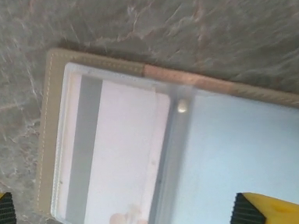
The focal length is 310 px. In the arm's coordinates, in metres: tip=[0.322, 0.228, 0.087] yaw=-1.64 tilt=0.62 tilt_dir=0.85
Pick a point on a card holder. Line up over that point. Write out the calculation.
Card holder: at (259, 165)
Where the gripper would land: (183, 156)
Offset right in the image: about 0.033 m
Offset up in the image: about 0.000 m
Image right, in the arm's axes = (cos(yaw), sin(yaw)) = (cos(-1.64), sin(-1.64)) = (-0.069, -0.998)
Image up, in the arm's axes = (-sin(yaw), cos(yaw)) = (0.998, -0.069)
Move = offset right * image right + offset up * image up = 0.033 * (-0.069, -0.998) + 0.000 * (0.998, -0.069) = (-0.002, -0.033) m
New position = tip + move = (0.322, 0.228) + (-0.002, -0.033) = (0.320, 0.195) m
Distance to move = sqrt((-0.002)^2 + (-0.033)^2) = 0.033 m
Lined up already (within 0.02 m)? 0.033 >= 0.02, so no
